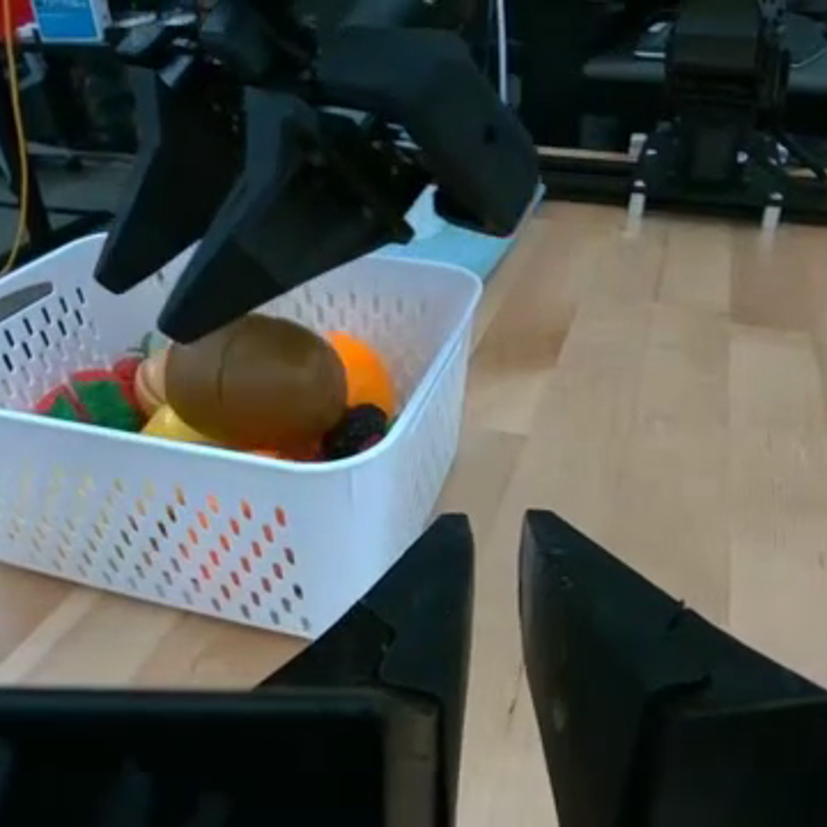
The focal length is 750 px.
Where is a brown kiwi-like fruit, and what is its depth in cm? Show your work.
Location: (256, 377)
Opposite edges: (166, 382), (345, 382)
Apparent size = 345 - 166 = 179 px
Real size ≈ 6.3 cm
Distance from the camera = focal length * real size / apparent size = 750 * 6.3 / 179 = 26.4 cm
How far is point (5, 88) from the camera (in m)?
2.39
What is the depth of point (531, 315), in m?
0.46
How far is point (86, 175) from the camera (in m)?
3.46
